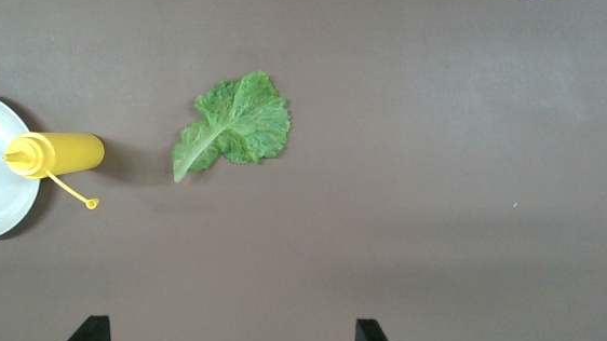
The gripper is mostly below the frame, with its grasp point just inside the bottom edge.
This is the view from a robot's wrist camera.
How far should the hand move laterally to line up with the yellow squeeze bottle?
Left: 8.2 inches
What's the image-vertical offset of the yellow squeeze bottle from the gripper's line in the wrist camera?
Up: 2.0 inches
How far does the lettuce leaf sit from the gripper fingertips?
15.3 inches
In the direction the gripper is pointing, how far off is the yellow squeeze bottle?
9.9 inches
